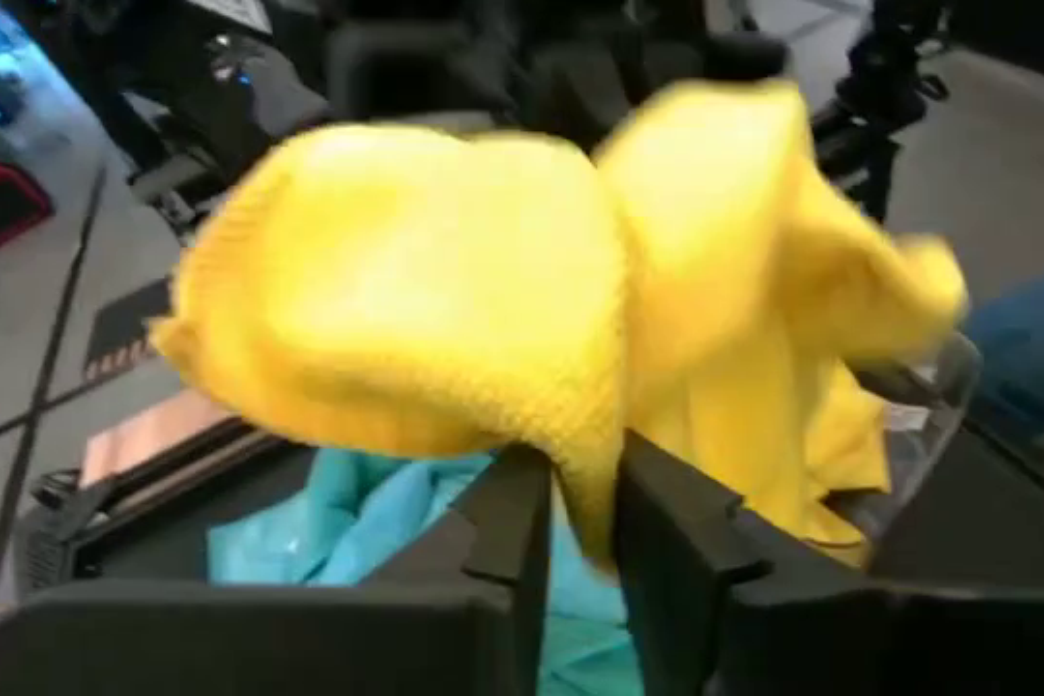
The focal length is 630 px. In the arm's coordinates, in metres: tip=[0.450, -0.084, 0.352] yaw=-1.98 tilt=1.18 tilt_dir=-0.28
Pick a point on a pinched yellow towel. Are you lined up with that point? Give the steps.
Pinched yellow towel: pixel (453, 296)
Going straight down, the gripper lands at: (583, 463)
Error right in the picture ≈ -0.015 m
Error up in the picture ≈ 0.021 m
Picture right, in the arm's axes = (cos(yaw), sin(yaw)) = (cos(-1.98), sin(-1.98)) = (-0.398, -0.917)
Picture up, in the arm's axes = (-sin(yaw), cos(yaw)) = (0.917, -0.398)
Move = error right * picture right + error up * picture up = -0.015 * (-0.398, -0.917) + 0.021 * (0.917, -0.398) = (0.025, 0.005) m
New position = tip + move = (0.450, -0.084) + (0.025, 0.005) = (0.475, -0.079) m
Distance to move = sqrt(0.025^2 + 0.005^2) = 0.025 m
Lined up (within 0.02 m)? 0.025 >= 0.02, so no
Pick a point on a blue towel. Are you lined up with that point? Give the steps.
Blue towel: pixel (329, 534)
Going straight down, the gripper lands at: (583, 463)
Error right in the picture ≈ -0.221 m
Error up in the picture ≈ 0.154 m, ignoring height (the point only appears below the landing spot because of the viewpoint)
Picture right, in the arm's axes = (cos(yaw), sin(yaw)) = (cos(-1.98), sin(-1.98)) = (-0.398, -0.917)
Picture up, in the arm's axes = (-sin(yaw), cos(yaw)) = (0.917, -0.398)
Move = error right * picture right + error up * picture up = -0.221 * (-0.398, -0.917) + 0.154 * (0.917, -0.398) = (0.229, 0.141) m
New position = tip + move = (0.450, -0.084) + (0.229, 0.141) = (0.679, 0.057) m
Distance to move = sqrt(0.229^2 + 0.141^2) = 0.269 m
Lined up (within 0.02 m)? 0.269 >= 0.02, so no
